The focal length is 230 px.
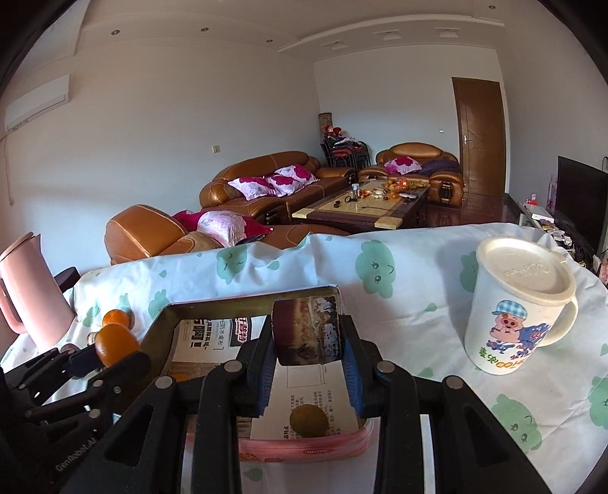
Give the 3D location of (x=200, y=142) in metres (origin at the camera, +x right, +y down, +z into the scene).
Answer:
(-1.270, -1.418, 2.310)

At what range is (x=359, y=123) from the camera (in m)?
3.752

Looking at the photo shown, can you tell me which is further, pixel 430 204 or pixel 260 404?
pixel 430 204

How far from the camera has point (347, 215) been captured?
5.004 feet

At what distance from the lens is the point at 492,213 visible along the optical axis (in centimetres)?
249.9

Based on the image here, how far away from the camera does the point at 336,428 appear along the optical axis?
13.9 cm

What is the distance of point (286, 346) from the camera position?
0.101 meters

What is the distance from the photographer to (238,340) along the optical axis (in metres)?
0.236

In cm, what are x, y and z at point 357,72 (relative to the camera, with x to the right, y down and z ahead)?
(95.1, -353.6, 321.9)

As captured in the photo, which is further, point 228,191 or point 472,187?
point 472,187

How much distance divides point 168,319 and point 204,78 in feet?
10.516

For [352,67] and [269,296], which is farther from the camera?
[352,67]

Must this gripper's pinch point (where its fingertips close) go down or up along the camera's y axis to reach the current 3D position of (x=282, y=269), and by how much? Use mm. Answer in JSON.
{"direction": "up", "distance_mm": 28}

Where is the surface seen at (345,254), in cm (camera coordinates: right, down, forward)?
(4.4, -0.8, 26.3)

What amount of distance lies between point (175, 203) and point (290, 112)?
8.231ft

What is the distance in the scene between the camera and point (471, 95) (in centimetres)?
241.5

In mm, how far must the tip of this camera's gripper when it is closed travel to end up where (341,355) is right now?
32

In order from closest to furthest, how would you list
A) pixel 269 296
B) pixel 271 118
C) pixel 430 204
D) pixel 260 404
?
pixel 260 404
pixel 269 296
pixel 430 204
pixel 271 118

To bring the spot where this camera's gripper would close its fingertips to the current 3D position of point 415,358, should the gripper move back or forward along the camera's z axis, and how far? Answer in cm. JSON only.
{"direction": "forward", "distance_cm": 5.3}

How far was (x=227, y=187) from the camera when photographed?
7.793 feet

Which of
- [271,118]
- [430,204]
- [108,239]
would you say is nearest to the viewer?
[108,239]

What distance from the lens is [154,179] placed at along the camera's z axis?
1.974 metres

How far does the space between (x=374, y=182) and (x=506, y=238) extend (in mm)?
2292

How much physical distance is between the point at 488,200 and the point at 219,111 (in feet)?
14.234

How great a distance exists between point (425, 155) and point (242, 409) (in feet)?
12.961

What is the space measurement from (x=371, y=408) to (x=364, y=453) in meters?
0.106

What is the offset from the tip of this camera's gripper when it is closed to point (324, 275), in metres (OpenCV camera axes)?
(0.019, -0.022, 0.127)
